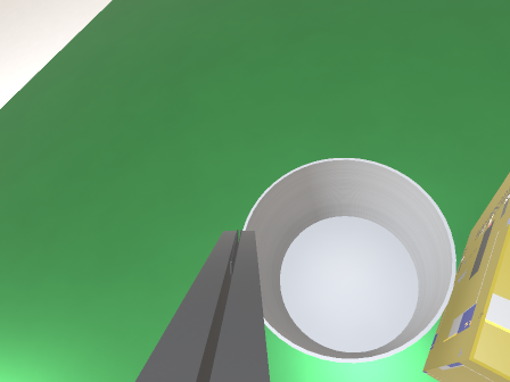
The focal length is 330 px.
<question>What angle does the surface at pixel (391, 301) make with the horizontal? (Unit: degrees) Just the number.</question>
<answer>0</answer>
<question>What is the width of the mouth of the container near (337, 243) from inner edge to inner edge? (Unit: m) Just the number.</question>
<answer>0.10</answer>
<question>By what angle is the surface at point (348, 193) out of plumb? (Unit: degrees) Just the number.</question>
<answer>7</answer>
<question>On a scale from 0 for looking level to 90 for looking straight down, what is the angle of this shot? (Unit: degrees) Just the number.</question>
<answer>56</answer>
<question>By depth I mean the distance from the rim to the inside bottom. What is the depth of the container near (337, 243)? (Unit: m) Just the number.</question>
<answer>0.06</answer>
